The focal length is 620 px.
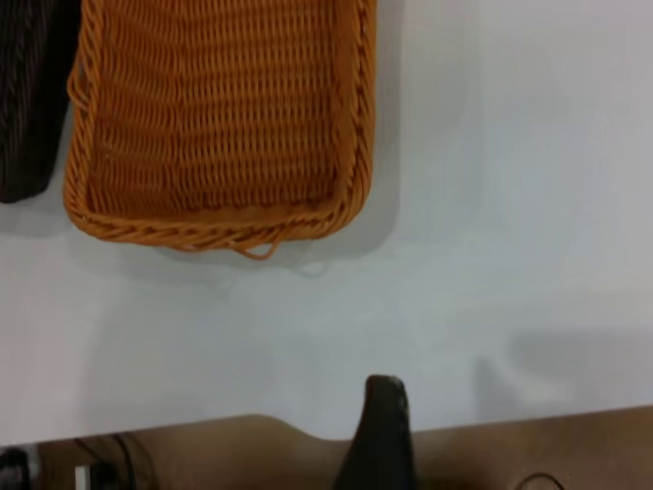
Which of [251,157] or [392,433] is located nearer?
[392,433]

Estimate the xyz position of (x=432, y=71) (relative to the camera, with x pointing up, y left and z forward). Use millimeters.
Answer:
(125, -78, 435)

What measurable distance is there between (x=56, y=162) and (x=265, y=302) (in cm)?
20.7

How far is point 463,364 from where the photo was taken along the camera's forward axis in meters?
0.407

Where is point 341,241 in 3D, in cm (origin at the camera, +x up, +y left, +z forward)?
(0.6, -1.4, 43.5)

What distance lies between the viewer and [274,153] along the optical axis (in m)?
0.445

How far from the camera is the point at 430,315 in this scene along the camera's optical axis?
0.415 meters

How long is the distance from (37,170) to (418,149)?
11.27 inches

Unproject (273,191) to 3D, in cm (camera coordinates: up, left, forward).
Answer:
(4.2, 3.4, 44.4)

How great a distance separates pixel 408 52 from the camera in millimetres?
441

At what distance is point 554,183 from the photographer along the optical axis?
407mm

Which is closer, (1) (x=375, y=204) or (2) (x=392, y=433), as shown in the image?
(2) (x=392, y=433)

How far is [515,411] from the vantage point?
39.8cm

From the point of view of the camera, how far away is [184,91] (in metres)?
0.472

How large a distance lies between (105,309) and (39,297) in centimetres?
5.8

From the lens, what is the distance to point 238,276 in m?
0.449

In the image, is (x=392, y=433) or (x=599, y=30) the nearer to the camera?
(x=392, y=433)

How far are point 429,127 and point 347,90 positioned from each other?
7.7cm

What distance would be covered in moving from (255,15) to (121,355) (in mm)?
273

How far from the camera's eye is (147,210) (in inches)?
17.16

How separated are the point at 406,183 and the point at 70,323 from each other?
273 millimetres
